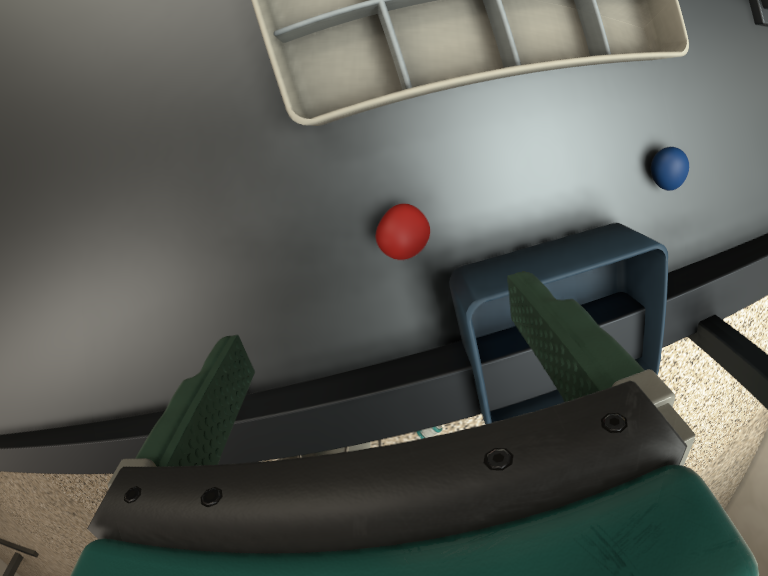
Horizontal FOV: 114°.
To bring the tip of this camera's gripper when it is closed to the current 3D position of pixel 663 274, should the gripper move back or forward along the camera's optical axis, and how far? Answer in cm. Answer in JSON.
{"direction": "forward", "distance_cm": 2.1}

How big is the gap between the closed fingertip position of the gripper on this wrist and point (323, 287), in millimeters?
77

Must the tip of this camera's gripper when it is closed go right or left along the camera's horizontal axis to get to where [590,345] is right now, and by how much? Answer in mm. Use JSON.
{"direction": "right", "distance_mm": 59}

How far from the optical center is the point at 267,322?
0.228 metres

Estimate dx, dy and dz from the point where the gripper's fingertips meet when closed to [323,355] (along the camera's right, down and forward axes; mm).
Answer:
(-34, 27, 87)

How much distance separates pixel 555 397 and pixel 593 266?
10.0 centimetres

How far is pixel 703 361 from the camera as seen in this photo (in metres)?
1.320

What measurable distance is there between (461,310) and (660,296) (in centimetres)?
12.0

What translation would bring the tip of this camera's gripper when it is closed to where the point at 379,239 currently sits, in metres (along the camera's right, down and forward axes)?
(0.002, -0.040, 0.041)

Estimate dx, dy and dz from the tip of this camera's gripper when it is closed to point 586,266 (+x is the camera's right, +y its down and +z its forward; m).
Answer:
(0.102, -0.026, 0.017)

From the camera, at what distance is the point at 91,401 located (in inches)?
10.06

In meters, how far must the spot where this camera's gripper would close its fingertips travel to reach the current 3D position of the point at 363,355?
0.092

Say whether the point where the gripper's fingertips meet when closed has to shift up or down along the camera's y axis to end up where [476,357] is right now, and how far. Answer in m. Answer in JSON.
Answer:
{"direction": "down", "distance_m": 0.019}

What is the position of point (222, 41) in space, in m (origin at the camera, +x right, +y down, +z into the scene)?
(-0.086, -0.131, 0.162)

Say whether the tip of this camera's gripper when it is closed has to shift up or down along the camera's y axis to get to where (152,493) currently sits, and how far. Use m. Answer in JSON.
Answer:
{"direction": "down", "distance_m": 0.025}

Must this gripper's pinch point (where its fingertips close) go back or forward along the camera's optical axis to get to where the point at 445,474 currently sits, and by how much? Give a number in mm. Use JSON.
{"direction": "back", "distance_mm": 97}

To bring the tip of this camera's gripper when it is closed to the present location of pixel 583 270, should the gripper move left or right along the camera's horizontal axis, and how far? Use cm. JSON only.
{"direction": "right", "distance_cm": 10.1}

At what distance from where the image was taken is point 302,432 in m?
0.226

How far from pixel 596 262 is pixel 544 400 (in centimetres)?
10.3

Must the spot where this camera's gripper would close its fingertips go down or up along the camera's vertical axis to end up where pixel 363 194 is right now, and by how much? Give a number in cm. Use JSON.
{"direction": "up", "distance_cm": 6.5}
